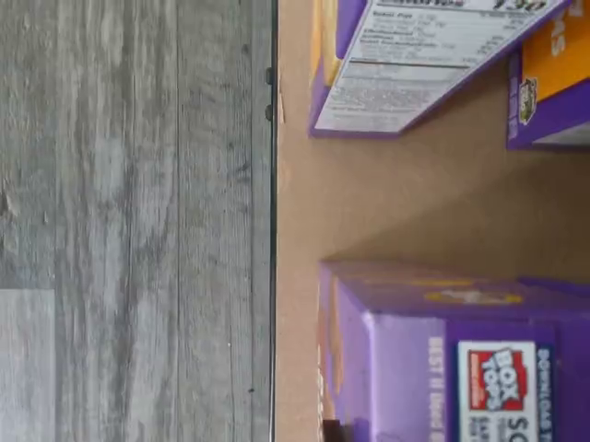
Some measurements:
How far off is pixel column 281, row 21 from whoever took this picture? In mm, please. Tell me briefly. From the lens, pixel column 281, row 21 is about 295 millimeters away.
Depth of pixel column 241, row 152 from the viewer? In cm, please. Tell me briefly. From the viewpoint of this photo, pixel column 241, row 152 is 36.0 centimeters away.
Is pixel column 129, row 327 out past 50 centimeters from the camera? No.
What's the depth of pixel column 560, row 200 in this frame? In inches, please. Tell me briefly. Relative to the camera, pixel column 560, row 200 sits at a depth of 11.8 inches.
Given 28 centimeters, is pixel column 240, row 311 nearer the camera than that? No.
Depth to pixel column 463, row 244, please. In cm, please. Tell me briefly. Seen from the camera, pixel column 463, row 244 lies at a depth of 29.8 centimeters.
